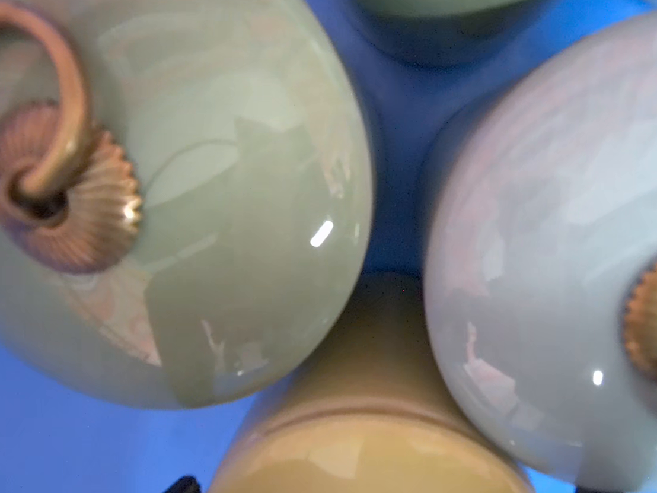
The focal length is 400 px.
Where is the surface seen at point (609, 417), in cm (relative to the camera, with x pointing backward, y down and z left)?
(-5.8, 2.6, -4.6)

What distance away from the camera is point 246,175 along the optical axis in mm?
60

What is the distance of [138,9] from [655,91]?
72mm

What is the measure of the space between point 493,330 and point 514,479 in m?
0.03

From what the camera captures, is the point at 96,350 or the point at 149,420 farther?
the point at 149,420

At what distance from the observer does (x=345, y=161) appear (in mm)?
61

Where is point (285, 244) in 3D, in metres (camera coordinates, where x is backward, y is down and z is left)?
(-0.064, 0.000, 0.006)

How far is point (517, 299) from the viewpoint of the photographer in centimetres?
5.8

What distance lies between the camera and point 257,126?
0.06 m

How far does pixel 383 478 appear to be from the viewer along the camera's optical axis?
0.223 ft

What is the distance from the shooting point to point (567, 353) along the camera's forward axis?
0.06 metres

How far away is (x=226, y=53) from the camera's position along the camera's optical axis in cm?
5.8

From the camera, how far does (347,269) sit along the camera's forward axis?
0.07m

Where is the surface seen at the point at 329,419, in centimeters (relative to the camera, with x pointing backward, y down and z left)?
(-7.4, 3.0, -0.1)

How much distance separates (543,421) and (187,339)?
6.2 centimetres

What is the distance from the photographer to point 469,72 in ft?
0.44

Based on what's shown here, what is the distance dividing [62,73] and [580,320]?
0.08 metres

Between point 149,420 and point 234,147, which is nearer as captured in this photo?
point 234,147

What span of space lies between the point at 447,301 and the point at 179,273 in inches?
1.70
